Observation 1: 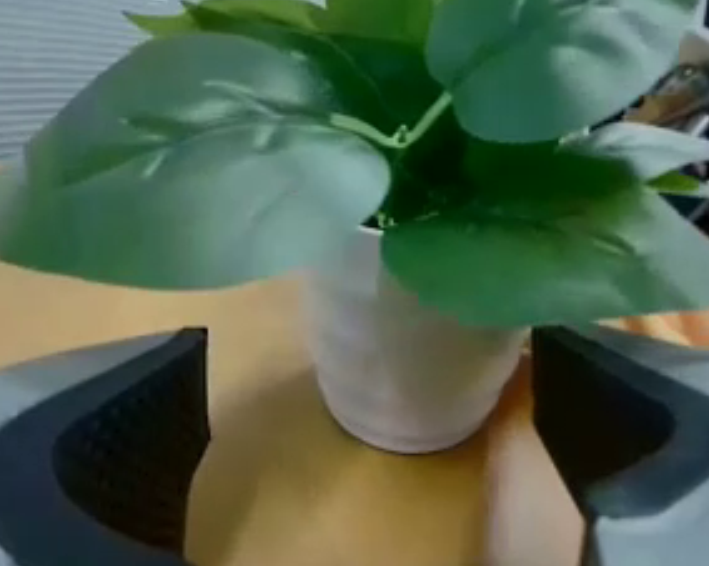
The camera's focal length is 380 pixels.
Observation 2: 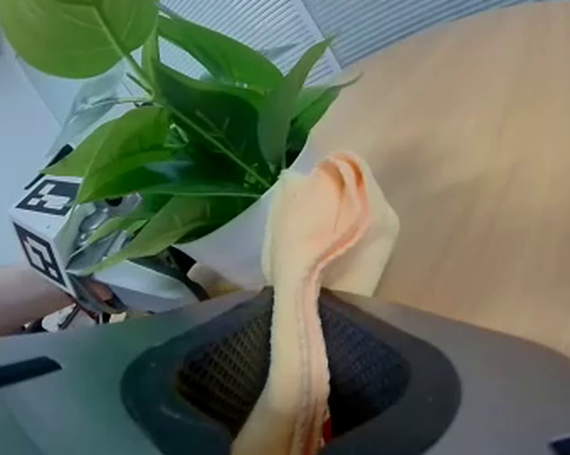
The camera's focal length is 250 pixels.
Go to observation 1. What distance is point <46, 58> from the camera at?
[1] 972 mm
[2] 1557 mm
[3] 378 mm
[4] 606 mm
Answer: [4] 606 mm
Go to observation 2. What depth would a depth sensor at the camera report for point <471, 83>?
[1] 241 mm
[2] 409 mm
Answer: [1] 241 mm
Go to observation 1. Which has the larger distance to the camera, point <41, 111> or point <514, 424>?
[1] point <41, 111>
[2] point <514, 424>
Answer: [1] point <41, 111>
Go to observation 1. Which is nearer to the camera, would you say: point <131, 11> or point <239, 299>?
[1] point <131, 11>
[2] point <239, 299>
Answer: [2] point <239, 299>
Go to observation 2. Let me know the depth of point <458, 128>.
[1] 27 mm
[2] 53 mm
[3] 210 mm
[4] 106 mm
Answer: [3] 210 mm
